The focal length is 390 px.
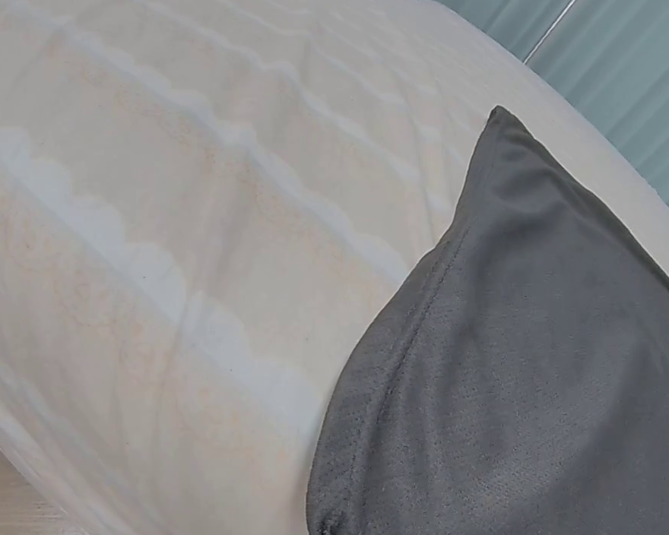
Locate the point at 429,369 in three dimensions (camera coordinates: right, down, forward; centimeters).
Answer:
(3.6, 3.7, 14.2)

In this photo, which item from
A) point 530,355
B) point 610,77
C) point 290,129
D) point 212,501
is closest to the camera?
point 212,501

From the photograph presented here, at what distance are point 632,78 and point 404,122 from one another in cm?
156.5

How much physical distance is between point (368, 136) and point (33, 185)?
6.77 inches

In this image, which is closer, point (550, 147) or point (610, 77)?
point (550, 147)

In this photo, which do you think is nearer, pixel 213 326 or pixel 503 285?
pixel 213 326

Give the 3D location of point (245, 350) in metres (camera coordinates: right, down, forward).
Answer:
(-0.027, 0.024, 0.115)

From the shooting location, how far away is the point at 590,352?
20.0 centimetres

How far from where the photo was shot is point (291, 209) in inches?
6.36

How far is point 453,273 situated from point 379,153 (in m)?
0.09

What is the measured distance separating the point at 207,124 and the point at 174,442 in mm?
136

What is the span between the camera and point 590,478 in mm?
147

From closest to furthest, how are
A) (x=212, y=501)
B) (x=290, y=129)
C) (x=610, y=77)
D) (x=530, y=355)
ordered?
(x=212, y=501) → (x=530, y=355) → (x=290, y=129) → (x=610, y=77)

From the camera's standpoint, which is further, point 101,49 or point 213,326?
point 101,49

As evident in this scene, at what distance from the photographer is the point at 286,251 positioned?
14.6cm

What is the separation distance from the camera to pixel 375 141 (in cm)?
23.4

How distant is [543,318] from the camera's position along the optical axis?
20.1 centimetres

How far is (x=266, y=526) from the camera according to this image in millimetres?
98

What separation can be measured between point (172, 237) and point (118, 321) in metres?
0.03

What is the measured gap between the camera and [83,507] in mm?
159

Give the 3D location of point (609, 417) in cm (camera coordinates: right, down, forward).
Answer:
(14.8, 7.2, 17.4)

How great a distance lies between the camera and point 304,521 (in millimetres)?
98

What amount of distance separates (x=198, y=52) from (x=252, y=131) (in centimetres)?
8.3
